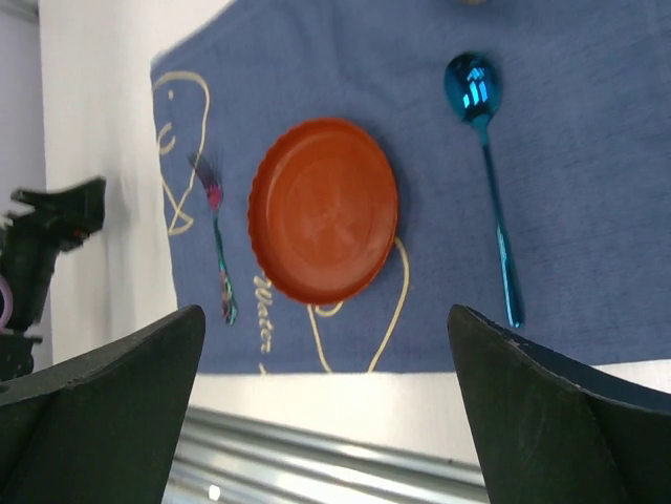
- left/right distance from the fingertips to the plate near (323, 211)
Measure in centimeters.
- Left 0.7 centimetres.
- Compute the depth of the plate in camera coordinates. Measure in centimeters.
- 40.2 centimetres.
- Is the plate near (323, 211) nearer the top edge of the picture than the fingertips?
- Yes.
